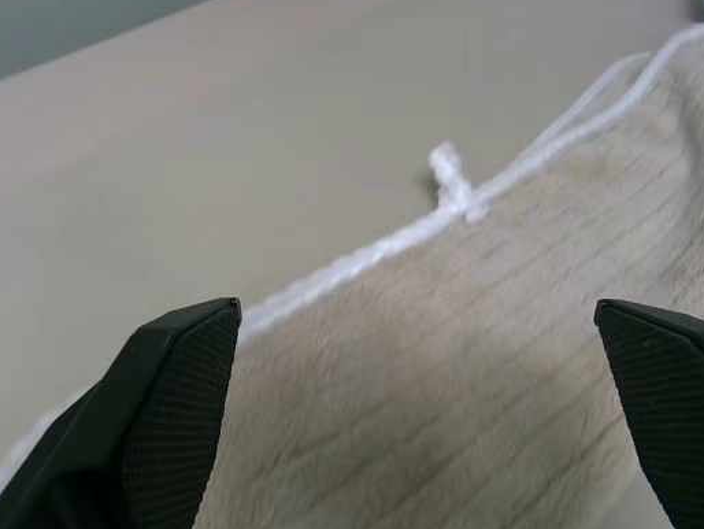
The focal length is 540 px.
Which is at less depth: the spot at (393,514) or the spot at (699,169)? Tell me briefly. The spot at (393,514), by the look of it.
I need to know which of the spot at (73,435) and the spot at (326,273) is farther from the camera. Tell me briefly. The spot at (326,273), I'd say.
Check whether the distance from the camera to the spot at (463,262) is below 10 centimeters. No.
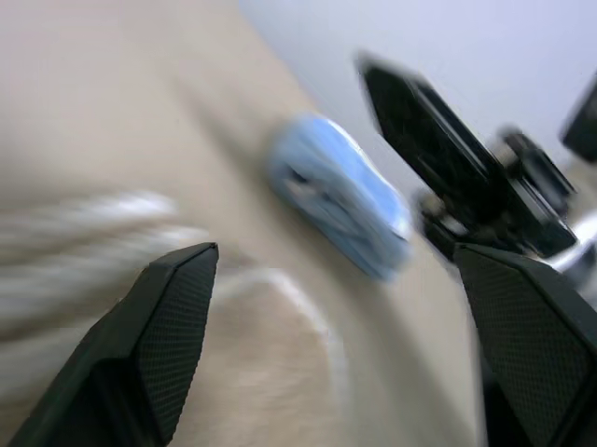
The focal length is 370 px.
Which is at less depth: the spot at (555,365) or the spot at (373,229)? Tell me briefly. The spot at (555,365), by the look of it.
I need to know which of the spot at (395,79) and the spot at (518,383) is farther from the camera. Tell me briefly. The spot at (395,79), I'd say.
Check whether the distance from the camera to the spot at (189,129) is below 50 centimeters. Yes.
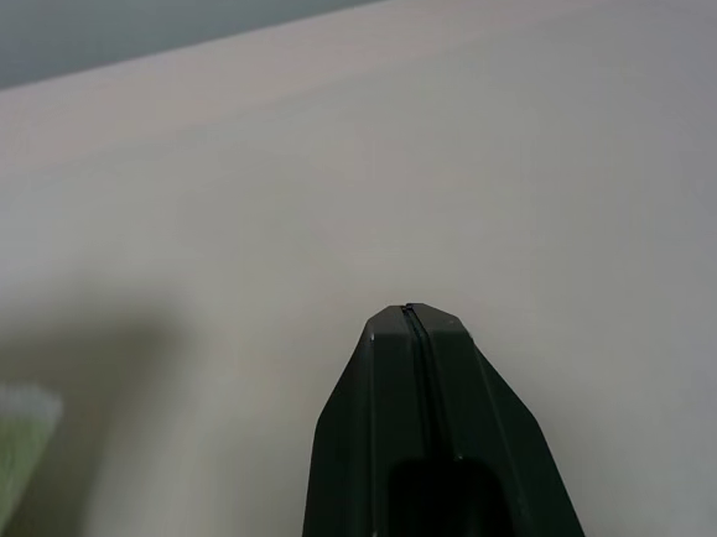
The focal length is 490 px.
Check whether the distance from the camera to the spot at (377,322) is below 4 centimeters. No.
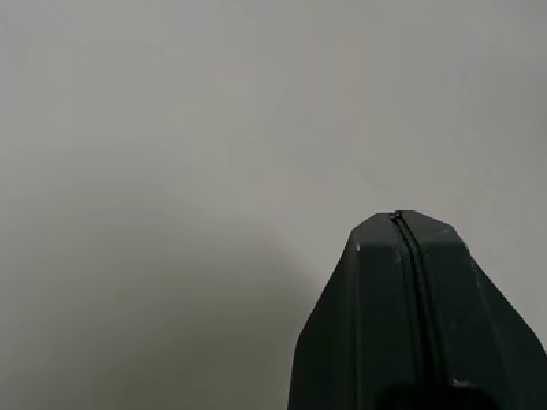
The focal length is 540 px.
Check whether the distance from the camera to the spot at (387,330) is below 4 centimeters. No.
